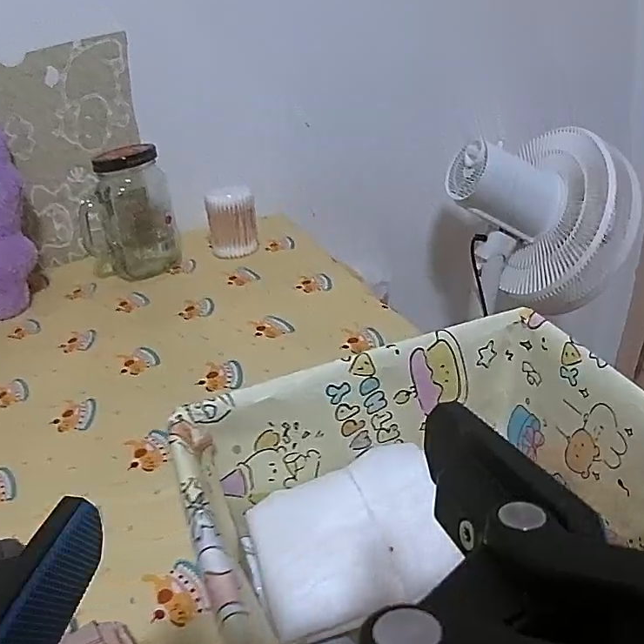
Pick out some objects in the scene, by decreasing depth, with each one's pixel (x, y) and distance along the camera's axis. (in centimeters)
- white fan: [566, 209], 65.9 cm
- cotton swab container: [231, 212], 57.9 cm
- glass mason jar: [128, 225], 54.5 cm

